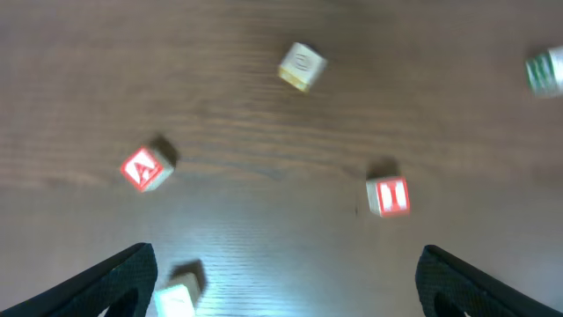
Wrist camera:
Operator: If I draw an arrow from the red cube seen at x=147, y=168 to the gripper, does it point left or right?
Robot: right
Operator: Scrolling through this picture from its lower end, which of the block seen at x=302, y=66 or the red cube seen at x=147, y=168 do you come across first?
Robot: the red cube
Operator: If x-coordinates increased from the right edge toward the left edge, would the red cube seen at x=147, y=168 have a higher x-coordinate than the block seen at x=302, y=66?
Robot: yes
